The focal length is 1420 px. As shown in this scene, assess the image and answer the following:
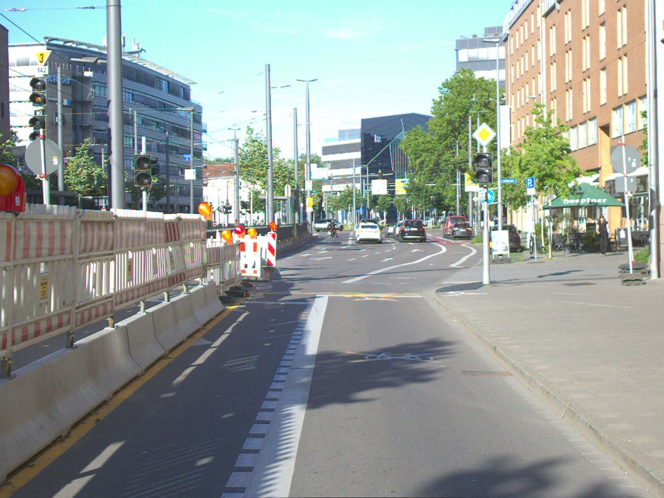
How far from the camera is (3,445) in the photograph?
8.32 metres

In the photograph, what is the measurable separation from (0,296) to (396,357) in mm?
8059

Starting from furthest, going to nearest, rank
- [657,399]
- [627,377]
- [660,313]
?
1. [660,313]
2. [627,377]
3. [657,399]

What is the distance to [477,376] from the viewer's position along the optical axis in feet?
46.8

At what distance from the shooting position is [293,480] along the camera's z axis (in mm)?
8398

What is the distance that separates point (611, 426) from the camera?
10244 millimetres

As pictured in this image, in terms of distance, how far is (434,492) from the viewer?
8171mm

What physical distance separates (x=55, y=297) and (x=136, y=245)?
3923mm

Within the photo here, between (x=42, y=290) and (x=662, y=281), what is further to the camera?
(x=662, y=281)

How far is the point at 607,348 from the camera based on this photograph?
1585 cm

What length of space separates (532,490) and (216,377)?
19.9 feet

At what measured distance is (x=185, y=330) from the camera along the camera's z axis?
17.3 metres

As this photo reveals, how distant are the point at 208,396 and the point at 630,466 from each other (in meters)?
4.35

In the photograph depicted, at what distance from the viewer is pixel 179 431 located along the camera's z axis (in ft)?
34.2

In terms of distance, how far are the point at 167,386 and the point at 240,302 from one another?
12.2 m

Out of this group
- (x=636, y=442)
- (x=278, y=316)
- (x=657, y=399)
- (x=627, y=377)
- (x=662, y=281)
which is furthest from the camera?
(x=662, y=281)

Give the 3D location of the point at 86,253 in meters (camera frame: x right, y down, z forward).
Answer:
(-1.94, 0.03, 11.25)

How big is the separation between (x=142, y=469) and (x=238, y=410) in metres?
2.65

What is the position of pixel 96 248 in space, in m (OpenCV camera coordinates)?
(-1.94, 0.00, 11.74)

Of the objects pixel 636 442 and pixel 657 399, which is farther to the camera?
pixel 657 399

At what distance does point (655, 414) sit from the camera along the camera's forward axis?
1070 centimetres

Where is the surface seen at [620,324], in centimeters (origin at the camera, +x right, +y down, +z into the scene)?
(381, 99, 1874)

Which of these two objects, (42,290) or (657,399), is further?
(657,399)
